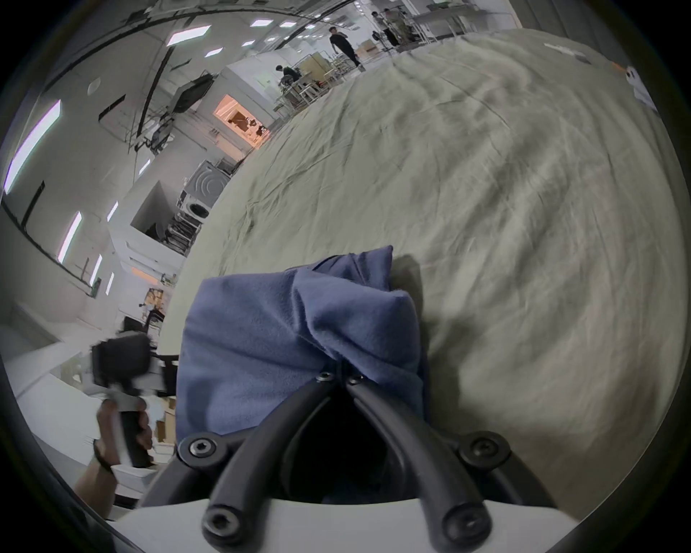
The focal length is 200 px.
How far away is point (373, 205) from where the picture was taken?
0.498 ft

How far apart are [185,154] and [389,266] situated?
8.78 m

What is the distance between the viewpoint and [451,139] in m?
0.13

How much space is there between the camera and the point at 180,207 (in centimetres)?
219.3

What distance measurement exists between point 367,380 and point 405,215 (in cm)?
10.3

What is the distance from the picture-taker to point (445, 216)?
110 millimetres

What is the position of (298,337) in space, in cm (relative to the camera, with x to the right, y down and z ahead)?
(-2.6, 3.3, 10.6)

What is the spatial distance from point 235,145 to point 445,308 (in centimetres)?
844.0

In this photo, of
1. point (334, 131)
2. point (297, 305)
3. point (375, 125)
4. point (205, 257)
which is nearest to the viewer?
point (297, 305)

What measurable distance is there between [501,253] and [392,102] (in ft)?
0.93

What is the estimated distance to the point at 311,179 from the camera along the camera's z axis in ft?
0.79

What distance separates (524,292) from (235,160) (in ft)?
27.61

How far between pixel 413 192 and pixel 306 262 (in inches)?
4.00

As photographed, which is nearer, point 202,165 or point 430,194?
point 430,194

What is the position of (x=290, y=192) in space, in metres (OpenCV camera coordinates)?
(-0.076, -0.117, 0.262)

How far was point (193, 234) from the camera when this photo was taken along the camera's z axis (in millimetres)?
5802

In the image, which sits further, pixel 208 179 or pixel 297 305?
pixel 208 179

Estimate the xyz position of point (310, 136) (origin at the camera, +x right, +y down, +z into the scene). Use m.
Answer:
(-0.074, -0.293, 0.358)

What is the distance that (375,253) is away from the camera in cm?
11.4

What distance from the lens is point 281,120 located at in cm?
510.6

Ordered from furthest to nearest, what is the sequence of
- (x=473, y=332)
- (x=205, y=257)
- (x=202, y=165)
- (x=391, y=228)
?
(x=202, y=165) → (x=205, y=257) → (x=391, y=228) → (x=473, y=332)

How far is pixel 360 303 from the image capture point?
0.08 metres
